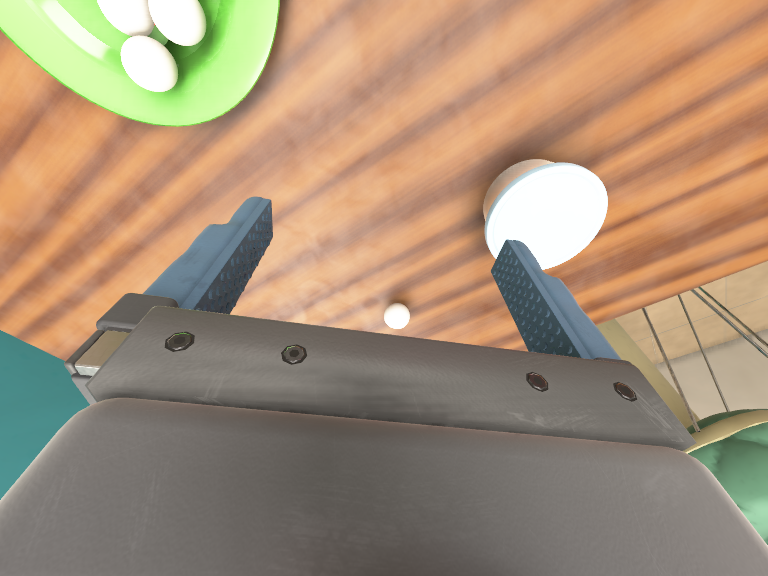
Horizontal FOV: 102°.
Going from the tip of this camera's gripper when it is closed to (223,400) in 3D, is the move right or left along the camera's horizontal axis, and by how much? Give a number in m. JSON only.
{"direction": "left", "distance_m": 0.029}

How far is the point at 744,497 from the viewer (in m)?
0.442

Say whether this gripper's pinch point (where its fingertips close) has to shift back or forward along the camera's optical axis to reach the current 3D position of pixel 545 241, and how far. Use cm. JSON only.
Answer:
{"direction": "forward", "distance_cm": 14.3}

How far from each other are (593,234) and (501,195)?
100 mm

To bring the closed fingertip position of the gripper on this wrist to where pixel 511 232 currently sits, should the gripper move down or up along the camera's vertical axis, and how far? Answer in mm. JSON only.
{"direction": "up", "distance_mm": 27}

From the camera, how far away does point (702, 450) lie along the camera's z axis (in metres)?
0.506

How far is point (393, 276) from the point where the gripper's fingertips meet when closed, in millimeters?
235

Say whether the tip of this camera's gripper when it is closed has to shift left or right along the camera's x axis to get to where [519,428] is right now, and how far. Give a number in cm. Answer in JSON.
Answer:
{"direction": "right", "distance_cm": 2.2}

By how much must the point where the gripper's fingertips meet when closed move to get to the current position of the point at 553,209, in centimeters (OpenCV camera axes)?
(14.7, -4.5, 12.3)

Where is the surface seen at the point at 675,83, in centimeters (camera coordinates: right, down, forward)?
(24.6, -17.2, 26.1)

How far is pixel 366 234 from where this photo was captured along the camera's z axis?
349 millimetres

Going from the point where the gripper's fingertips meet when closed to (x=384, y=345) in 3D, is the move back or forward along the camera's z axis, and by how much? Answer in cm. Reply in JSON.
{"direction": "back", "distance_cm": 8.5}

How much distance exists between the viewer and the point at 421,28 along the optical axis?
0.239 meters

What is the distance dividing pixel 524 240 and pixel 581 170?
0.233 feet

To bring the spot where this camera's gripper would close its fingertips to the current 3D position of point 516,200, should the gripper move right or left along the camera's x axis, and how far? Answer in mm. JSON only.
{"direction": "right", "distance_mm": 112}

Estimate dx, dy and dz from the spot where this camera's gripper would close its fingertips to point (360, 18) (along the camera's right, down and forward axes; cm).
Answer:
(-2.1, -18.0, 8.4)

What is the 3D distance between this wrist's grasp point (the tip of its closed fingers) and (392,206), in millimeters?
188

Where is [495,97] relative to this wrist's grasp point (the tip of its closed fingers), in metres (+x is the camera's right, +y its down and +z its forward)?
(0.093, -0.140, 0.116)

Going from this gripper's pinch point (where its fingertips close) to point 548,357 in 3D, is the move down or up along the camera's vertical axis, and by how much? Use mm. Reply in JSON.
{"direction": "down", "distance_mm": 40}

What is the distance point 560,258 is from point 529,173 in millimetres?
98
